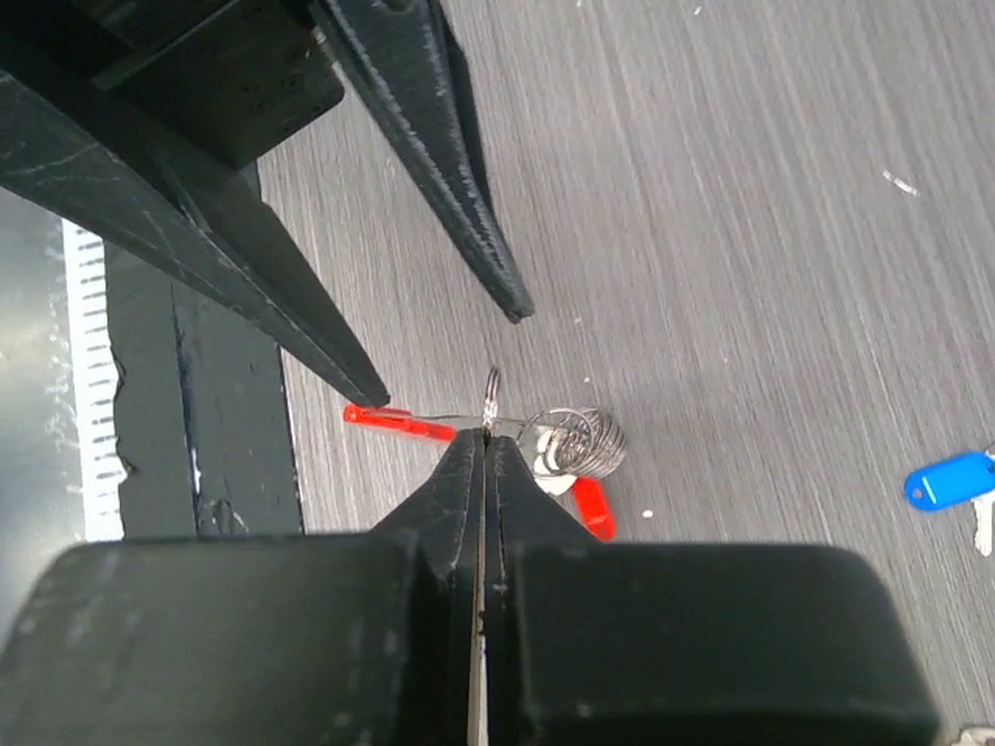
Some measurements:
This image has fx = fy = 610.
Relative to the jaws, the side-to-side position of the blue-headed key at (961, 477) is 246 mm to the right.
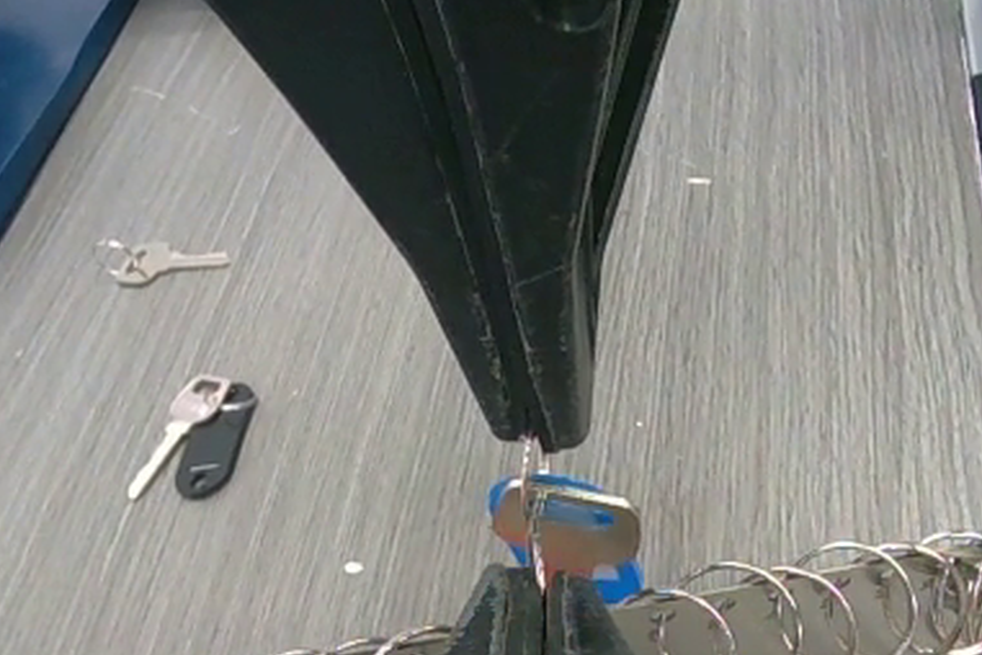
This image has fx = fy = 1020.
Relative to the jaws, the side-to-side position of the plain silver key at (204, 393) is 124 mm to the left.
